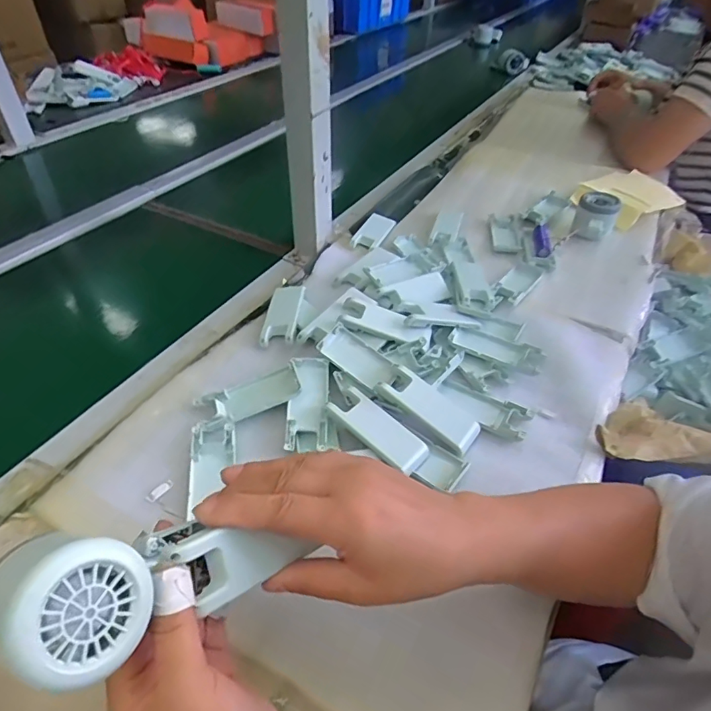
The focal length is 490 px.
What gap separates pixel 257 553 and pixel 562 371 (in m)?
0.387

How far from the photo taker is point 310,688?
33.2cm

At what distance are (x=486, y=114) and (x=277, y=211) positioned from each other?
522 millimetres

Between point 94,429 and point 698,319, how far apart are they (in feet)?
2.447

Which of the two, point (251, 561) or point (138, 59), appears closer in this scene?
point (251, 561)

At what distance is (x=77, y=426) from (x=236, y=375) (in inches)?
6.11

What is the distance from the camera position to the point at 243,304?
1.999 ft

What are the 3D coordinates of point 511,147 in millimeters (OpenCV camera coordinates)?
(314, -418, 993)

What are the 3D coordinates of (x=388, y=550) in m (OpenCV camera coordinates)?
(0.017, 0.099, 0.250)

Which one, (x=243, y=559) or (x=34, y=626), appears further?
(x=243, y=559)

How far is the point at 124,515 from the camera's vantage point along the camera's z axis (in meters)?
0.406

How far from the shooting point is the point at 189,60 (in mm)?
1400

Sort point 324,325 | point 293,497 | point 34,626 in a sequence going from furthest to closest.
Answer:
point 324,325
point 293,497
point 34,626

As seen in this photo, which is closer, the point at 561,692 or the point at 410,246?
the point at 561,692

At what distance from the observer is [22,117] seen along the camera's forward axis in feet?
3.033

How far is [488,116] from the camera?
42.61 inches

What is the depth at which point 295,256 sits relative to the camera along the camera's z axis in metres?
0.683

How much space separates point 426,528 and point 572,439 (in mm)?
266

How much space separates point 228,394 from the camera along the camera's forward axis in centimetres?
48.5

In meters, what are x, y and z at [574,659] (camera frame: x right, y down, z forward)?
(0.218, 0.302, 0.490)

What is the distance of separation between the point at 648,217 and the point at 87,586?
32.32 inches

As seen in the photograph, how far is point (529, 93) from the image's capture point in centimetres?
120.0

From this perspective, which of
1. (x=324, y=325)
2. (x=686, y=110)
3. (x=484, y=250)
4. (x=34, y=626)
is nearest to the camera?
(x=34, y=626)
